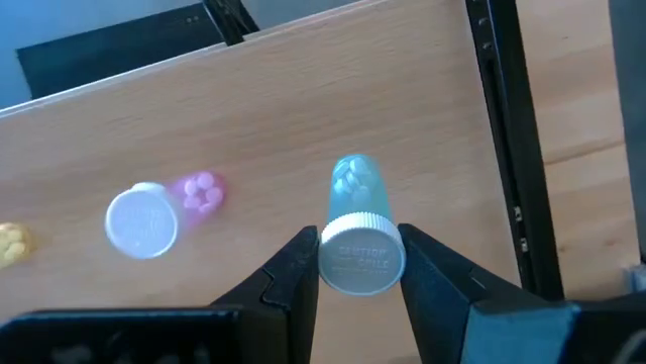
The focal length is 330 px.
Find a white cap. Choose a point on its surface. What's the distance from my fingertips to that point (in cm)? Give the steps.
Where the fingertips would meet: pixel (361, 238), depth ≈ 10.9 cm
White cap: pixel (360, 243), depth ≈ 9.4 cm
Ahead = object depth - fingertip depth = 9.4 - 10.9 = -1.5 cm
Right of the fingertips ≈ -0.2 cm
Down from the fingertips ≈ -0.1 cm
Straight-line distance = √(ahead² + right² + down²) = √((-1.5)² + (-0.2)² + (-0.1)²) = 1.5 cm
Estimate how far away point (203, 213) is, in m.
0.176
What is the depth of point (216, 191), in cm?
17.5
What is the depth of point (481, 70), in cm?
16.6
